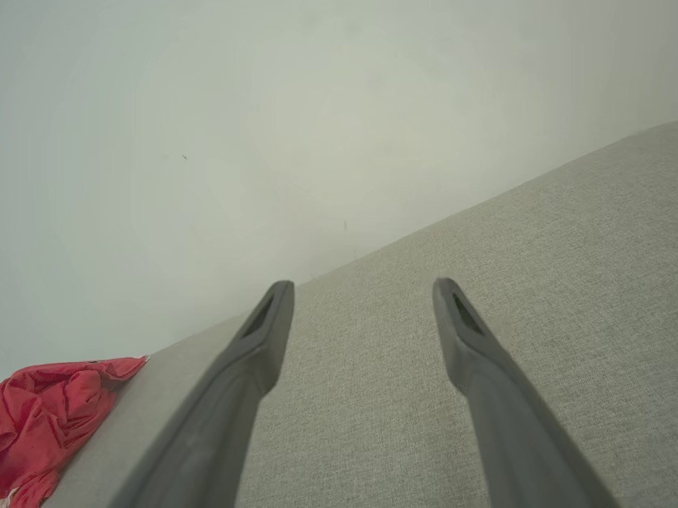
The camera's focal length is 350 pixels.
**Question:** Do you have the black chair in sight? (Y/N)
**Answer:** N

**Question:** Does the gap between the lens and the point at column 534, row 443 exceed 3.4 cm? (Y/N)
**Answer:** Y

**Question:** Do you have the garment in sight? (Y/N)
**Answer:** Y

